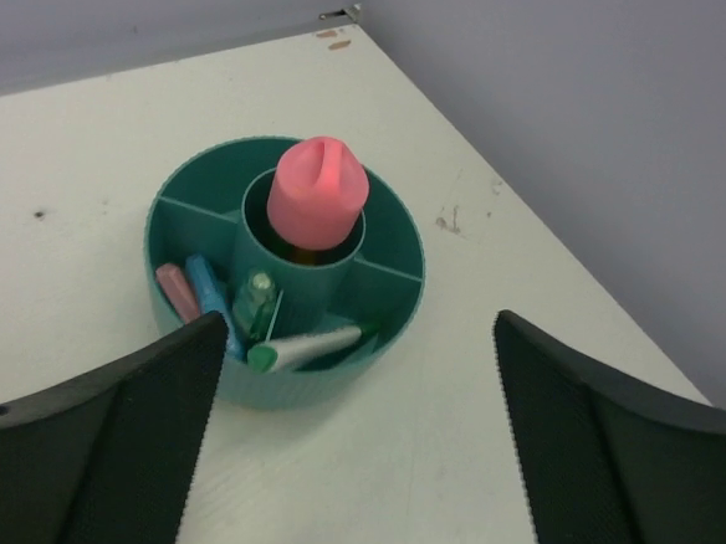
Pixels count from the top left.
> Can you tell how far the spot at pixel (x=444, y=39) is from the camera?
514 millimetres
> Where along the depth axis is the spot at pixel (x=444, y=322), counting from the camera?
376 millimetres
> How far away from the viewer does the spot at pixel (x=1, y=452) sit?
64 millimetres
